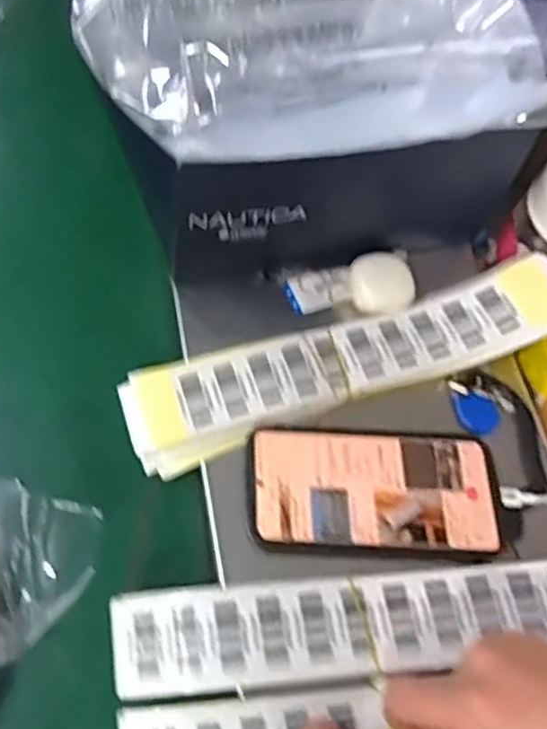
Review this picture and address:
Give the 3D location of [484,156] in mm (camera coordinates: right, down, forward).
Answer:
(150, -155, 541)

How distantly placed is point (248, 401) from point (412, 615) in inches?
6.39

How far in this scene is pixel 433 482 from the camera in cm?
49.6

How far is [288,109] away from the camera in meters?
0.474

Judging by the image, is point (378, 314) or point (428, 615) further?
point (378, 314)

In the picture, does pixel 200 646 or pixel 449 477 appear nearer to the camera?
pixel 200 646

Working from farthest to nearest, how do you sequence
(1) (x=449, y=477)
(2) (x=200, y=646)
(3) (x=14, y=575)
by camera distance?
(1) (x=449, y=477) > (2) (x=200, y=646) > (3) (x=14, y=575)

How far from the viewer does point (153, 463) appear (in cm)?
47.8

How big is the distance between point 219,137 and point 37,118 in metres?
0.230

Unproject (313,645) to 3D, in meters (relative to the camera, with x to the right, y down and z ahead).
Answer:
(0.019, 0.161, 0.425)

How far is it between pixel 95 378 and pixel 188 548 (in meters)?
0.147

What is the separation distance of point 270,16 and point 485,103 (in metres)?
0.166

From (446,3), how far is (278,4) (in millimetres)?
143

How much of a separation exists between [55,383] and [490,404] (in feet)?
1.034

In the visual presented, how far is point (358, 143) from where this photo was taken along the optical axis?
0.452 meters

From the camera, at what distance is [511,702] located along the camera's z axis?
0.374 m

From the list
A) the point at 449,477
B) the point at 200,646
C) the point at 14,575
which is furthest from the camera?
the point at 449,477

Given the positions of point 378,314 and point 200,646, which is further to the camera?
point 378,314

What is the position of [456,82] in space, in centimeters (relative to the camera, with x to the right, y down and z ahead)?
(12.4, -20.0, 51.0)

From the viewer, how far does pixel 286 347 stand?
1.667 feet

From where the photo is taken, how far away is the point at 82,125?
583 mm

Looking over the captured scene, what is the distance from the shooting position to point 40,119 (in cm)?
58.5

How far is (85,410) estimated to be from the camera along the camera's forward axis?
0.511 m
